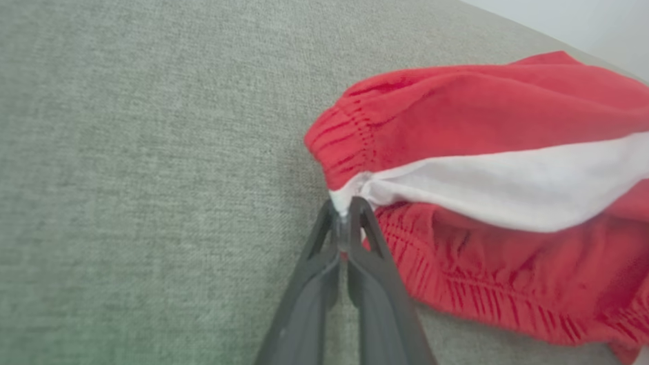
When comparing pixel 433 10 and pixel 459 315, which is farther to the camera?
pixel 433 10

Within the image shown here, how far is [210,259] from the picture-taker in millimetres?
94

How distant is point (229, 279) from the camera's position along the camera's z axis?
3.67 inches

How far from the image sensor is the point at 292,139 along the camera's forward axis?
0.127 meters

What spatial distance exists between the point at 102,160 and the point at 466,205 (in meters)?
0.114

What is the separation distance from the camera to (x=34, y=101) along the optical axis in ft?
0.336

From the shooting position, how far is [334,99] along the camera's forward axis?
0.148 m

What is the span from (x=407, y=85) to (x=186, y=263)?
0.085 metres

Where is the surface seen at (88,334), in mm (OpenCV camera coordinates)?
(-56, 36, 77)

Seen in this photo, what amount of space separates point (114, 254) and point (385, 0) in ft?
0.767

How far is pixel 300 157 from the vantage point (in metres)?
0.124

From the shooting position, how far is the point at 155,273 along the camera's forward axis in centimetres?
8.8

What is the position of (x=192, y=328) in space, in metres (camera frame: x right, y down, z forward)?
(-0.034, 0.038, 0.085)

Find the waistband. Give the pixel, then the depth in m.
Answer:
[340,136], 0.101 m

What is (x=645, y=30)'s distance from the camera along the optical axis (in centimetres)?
59.3

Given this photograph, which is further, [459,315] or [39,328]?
[459,315]

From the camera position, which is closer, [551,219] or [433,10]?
[551,219]

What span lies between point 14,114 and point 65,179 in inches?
1.09
